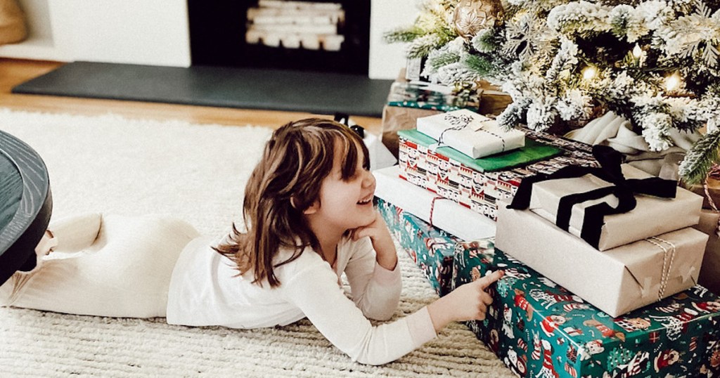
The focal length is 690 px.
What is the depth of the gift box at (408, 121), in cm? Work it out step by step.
Opposite edges: (382, 112), (440, 112)
Real span ≈ 15.6 cm
Apparent span = 440 - 382 = 58 px
Distance = focal length · real span / apparent span = 690 · 15.6 / 58 = 185.6 cm
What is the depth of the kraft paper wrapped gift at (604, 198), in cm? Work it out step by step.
Opposite edges: (508, 206), (701, 197)
Real span ≈ 31.2 cm
Apparent span = √((701 - 508)² + (206 - 197)²) = 193 px
Distance = focal length · real span / apparent span = 690 · 31.2 / 193 = 111.5 cm
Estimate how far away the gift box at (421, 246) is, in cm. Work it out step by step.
Opposite edges: (375, 197), (448, 292)
Real span ≈ 25.5 cm
Apparent span = √((448 - 375)² + (292 - 197)²) = 120 px
Distance = focal length · real span / apparent span = 690 · 25.5 / 120 = 146.6 cm
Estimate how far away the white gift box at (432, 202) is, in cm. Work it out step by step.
Opposite edges: (374, 171), (491, 238)
Real span ≈ 29.1 cm
Apparent span = √((491 - 374)² + (238 - 171)²) = 135 px
Distance = focal length · real span / apparent span = 690 · 29.1 / 135 = 148.7 cm
